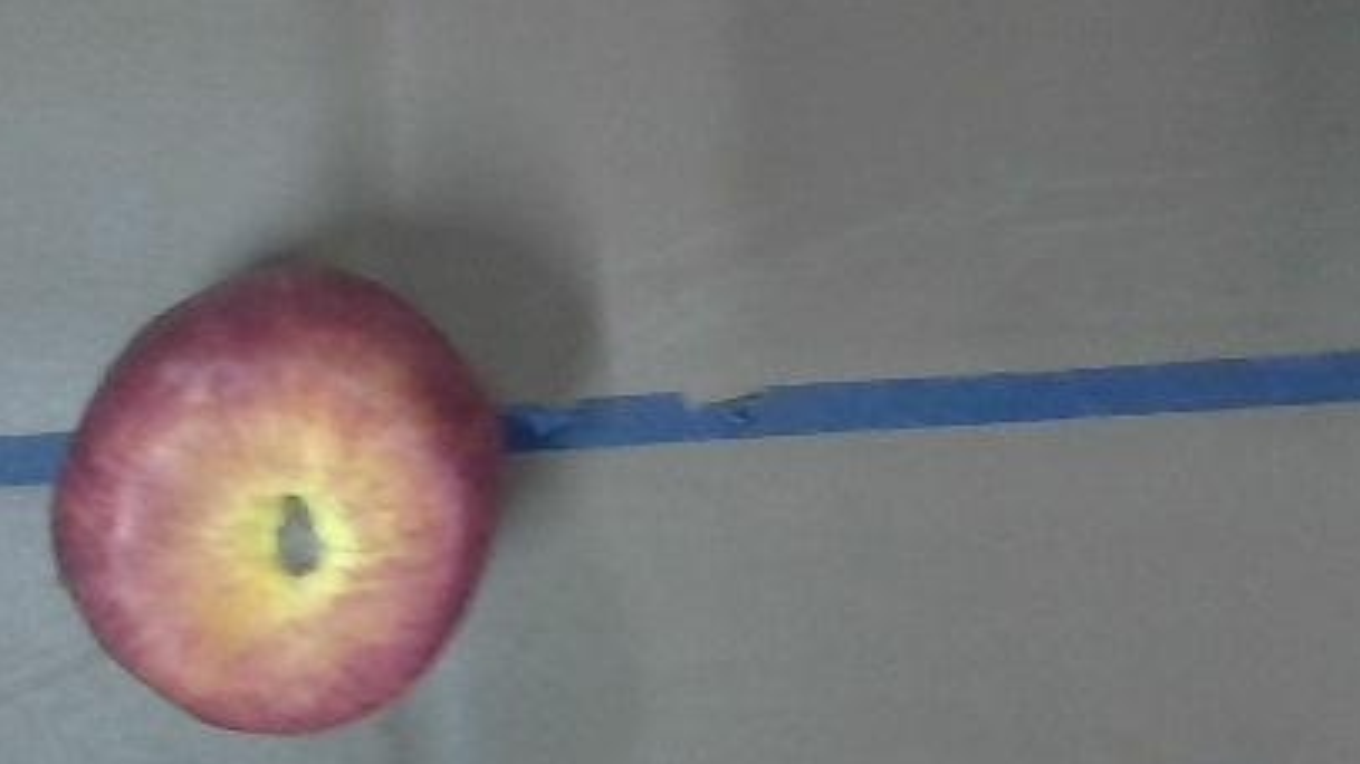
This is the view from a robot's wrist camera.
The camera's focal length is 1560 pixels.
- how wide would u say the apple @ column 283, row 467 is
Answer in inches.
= 2.7
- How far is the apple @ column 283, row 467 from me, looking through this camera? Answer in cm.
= 24.3
